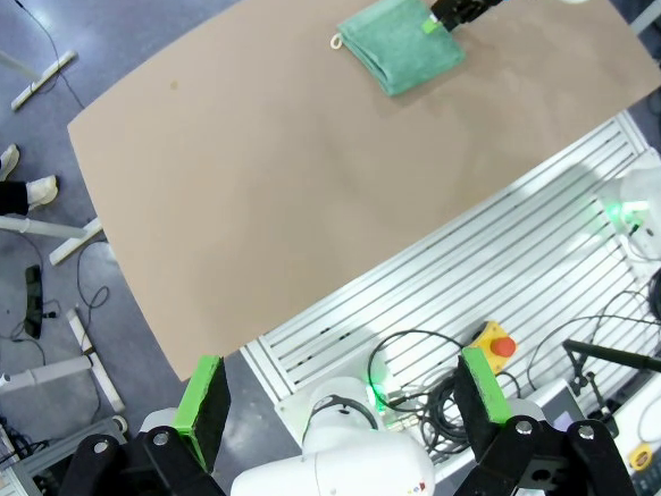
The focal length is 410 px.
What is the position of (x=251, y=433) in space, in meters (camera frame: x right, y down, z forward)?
(-0.324, 0.751, 1.541)

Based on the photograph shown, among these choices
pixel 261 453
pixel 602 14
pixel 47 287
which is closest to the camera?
pixel 602 14

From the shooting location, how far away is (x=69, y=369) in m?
1.399

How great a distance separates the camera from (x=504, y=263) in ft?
2.589

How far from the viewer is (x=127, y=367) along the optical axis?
159.8 centimetres

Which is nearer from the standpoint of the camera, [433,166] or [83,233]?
[433,166]

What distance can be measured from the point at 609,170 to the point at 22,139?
8.434 feet

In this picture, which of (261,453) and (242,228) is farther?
(261,453)

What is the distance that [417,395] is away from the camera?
2.460 feet

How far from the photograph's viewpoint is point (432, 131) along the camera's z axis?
682 mm

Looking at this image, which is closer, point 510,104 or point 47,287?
point 510,104

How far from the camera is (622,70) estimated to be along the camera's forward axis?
65.9 centimetres

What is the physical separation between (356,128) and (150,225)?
411 mm

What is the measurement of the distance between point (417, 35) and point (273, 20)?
0.283 m

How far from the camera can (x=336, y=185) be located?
689 mm

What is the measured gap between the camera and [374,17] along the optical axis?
68.8 cm

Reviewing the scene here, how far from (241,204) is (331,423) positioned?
0.390 metres

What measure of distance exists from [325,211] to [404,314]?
272 millimetres

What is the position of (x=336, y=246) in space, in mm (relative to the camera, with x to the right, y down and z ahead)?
(10, -2, 681)

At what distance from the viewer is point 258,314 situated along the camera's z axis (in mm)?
682

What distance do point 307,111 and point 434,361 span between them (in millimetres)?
538

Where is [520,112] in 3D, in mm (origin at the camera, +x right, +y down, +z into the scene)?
(347, -248, 671)

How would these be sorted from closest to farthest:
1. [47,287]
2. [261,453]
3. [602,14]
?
[602,14] < [261,453] < [47,287]
